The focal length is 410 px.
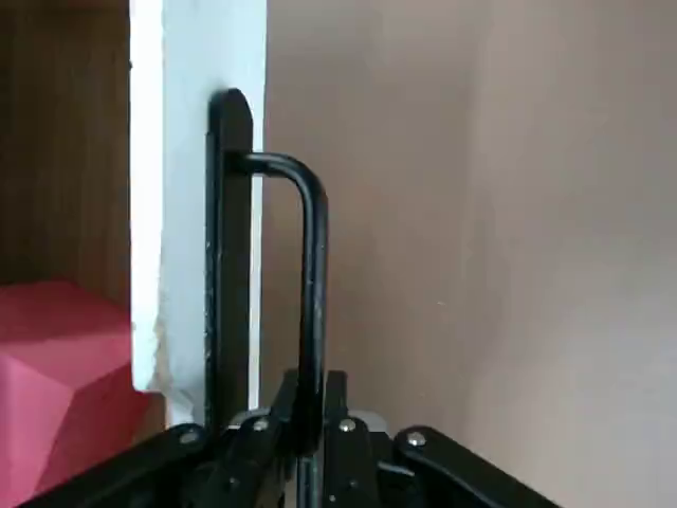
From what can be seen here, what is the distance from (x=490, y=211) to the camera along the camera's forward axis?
267 millimetres

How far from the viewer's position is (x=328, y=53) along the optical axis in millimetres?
272

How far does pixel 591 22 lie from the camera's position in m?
0.253

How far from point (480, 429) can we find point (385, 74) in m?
0.247

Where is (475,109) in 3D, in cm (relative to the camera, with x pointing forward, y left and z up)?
(26.4, -8.7, 9.7)

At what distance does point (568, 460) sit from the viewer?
273 mm

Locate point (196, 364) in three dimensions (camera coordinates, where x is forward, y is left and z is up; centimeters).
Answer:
(13.0, 4.6, -3.3)

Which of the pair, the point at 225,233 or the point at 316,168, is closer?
the point at 225,233

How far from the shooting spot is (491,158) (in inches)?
10.41

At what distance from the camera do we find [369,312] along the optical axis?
0.930 feet

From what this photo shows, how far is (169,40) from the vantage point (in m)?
0.113

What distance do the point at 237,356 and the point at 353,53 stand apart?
217mm

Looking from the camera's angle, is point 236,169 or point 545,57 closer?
point 236,169

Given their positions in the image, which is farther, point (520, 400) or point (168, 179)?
point (520, 400)

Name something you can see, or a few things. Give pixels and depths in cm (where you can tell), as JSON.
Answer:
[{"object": "red bag", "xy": [58, 369]}, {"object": "dark bar handle", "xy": [314, 274], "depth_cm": 12.5}]

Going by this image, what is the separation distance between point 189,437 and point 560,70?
286 millimetres

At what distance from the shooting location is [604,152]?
0.257m

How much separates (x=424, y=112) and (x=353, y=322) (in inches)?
5.82
